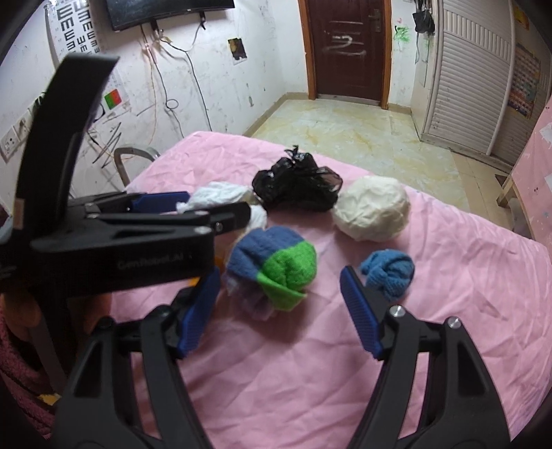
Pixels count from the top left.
Is a blue-and-green knitted ball visible? True or false? -> True.
is there a tissue here
True or false? -> True.
Tell me the distance between the camera and the point at [246, 297]. Use centimetres. -> 11.1
Checking: how far is the point at [169, 232] from my camera right now in centimetres? -> 7.5
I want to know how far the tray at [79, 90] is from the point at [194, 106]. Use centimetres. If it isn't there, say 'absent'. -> absent
